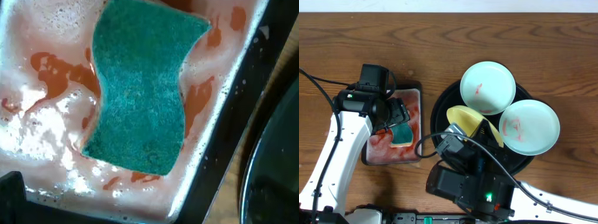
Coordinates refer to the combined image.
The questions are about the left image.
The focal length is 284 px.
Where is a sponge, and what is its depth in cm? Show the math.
Position in the image: (142, 92)
Endpoints: (119, 165), (158, 2)
Apparent span = √((158 - 119)² + (165 - 2)²) = 168 px
True span ≈ 10.9 cm
Depth = focal length · true span / apparent span = 284 · 10.9 / 168 = 18.4 cm
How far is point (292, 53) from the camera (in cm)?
22.2
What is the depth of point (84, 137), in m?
0.22
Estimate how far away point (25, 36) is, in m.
0.20
